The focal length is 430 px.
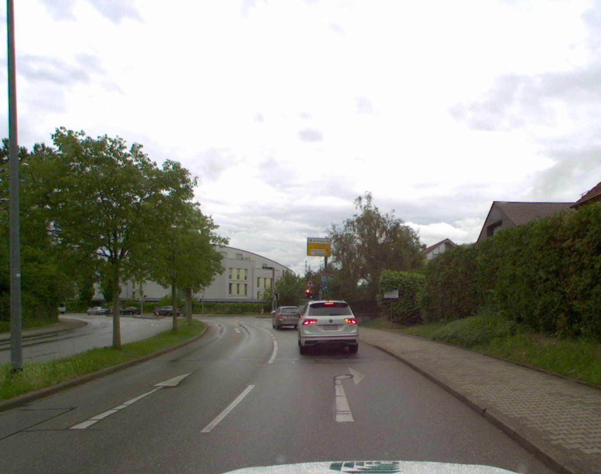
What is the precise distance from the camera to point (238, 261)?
82.3 metres

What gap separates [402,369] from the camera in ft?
30.3

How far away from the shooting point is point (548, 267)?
8.75m

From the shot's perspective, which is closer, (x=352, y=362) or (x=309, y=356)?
(x=352, y=362)

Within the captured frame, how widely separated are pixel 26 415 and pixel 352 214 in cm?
2767

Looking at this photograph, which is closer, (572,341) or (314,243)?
(572,341)

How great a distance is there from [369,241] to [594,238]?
85.0 feet

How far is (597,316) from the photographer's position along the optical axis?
7200 mm

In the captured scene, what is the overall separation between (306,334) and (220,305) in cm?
6151

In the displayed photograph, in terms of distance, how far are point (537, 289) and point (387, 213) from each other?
2425 cm

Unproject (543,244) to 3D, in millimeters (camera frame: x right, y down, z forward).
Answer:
(5538, 134, 9068)

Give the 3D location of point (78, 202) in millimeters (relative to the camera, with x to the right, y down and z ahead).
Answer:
(-5927, -834, 12854)

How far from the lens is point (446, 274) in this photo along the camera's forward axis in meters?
16.9

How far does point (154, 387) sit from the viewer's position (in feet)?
26.9

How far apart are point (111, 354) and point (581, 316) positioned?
1146 centimetres

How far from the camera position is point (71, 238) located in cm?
1150

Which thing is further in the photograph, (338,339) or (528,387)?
(338,339)

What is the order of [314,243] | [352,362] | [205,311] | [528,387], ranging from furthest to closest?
[205,311] → [314,243] → [352,362] → [528,387]

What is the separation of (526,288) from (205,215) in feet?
49.2

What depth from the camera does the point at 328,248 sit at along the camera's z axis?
117ft

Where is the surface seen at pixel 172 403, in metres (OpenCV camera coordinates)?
(-1.97, 2.58, 6.69)

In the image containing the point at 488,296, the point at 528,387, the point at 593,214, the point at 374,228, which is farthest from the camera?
the point at 374,228

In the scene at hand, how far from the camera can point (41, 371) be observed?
28.3 feet
